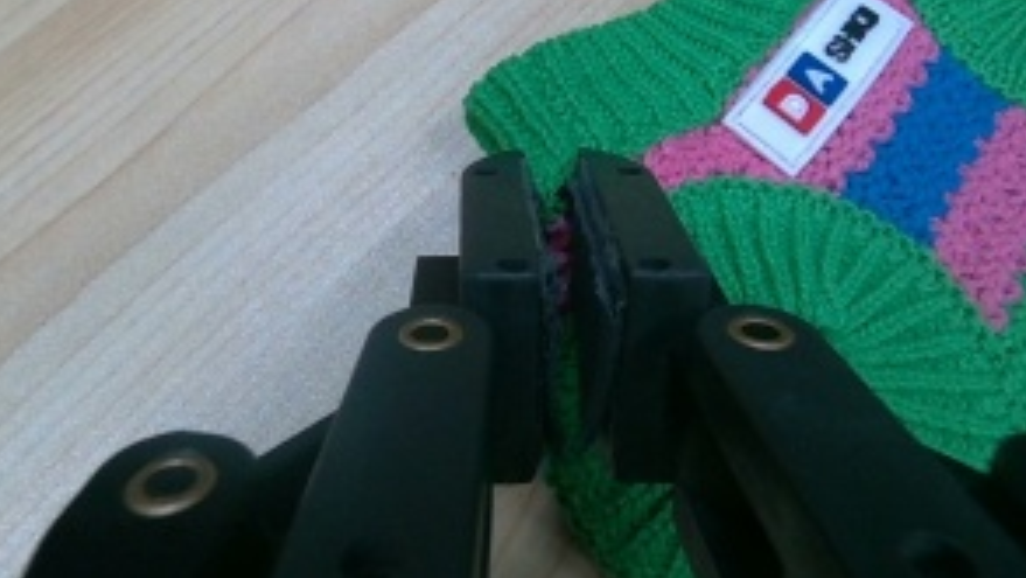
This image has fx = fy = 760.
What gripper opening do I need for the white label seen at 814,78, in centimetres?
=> I'd say 1.4 cm.
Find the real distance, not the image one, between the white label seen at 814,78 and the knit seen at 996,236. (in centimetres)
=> Just about 3.3 cm.
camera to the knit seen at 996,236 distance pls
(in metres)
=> Its depth is about 0.102 m.
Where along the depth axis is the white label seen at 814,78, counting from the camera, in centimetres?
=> It's roughly 11.4 cm from the lens.
